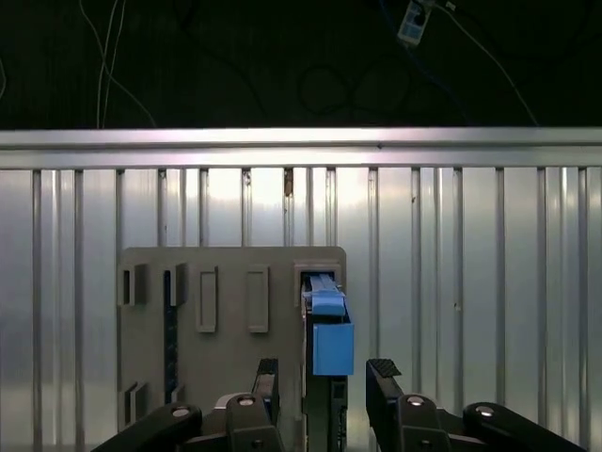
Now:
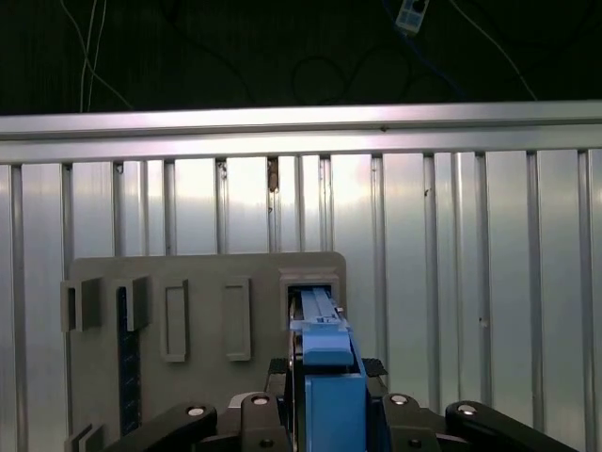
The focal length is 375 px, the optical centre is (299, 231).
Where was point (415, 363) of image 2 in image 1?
[401, 338]
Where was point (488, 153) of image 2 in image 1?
[464, 169]
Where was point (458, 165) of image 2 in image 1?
[440, 177]
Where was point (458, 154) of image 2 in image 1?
[440, 169]
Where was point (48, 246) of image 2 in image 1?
[103, 236]
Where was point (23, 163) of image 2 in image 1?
[84, 168]
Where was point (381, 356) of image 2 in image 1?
[373, 332]
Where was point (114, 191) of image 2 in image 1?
[158, 193]
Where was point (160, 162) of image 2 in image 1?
[196, 170]
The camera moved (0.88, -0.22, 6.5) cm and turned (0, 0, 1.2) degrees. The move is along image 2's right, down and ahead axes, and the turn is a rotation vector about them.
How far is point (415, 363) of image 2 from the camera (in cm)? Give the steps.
In image 1: (401, 338)
Lens distortion: small
Without the rotation = (401, 338) rotated by (0, 0, -1.2) degrees = (403, 336)
Disparity in y = 336 - 363 = -27 px
Pixels from centre = 336 - 231 = 105 px
Depth = (focal length · move down - pixels from centre · move ahead) / disparity = (375 · (-0.22) - 105 · 6.5) / (-27) = (-82.5 - 682.5) / (-27) = -765 / (-27) = 28.3 cm
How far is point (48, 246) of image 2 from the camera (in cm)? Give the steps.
In image 1: (103, 236)
Lens distortion: small
Without the rotation = (103, 236) rotated by (0, 0, -1.2) degrees = (103, 240)
Disparity in x = 103 - 48 = 55 px
Pixels from centre = 103 - 299 = -196 px
Depth = (focal length · move right - pixels from centre · move ahead) / disparity = (375 · 0.88 - (-196) · 6.5) / 55 = (330 - (-1274)) / 55 = 1604 / 55 = 29.2 cm
